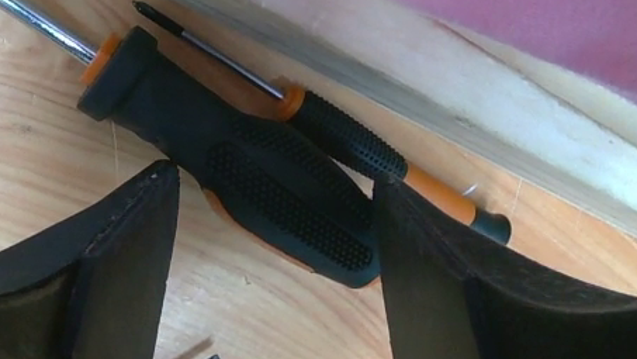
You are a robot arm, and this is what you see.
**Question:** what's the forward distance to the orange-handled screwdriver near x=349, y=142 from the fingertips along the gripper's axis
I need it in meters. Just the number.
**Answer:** 0.015

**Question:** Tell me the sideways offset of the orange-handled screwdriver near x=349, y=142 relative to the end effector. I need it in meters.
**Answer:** right by 0.022

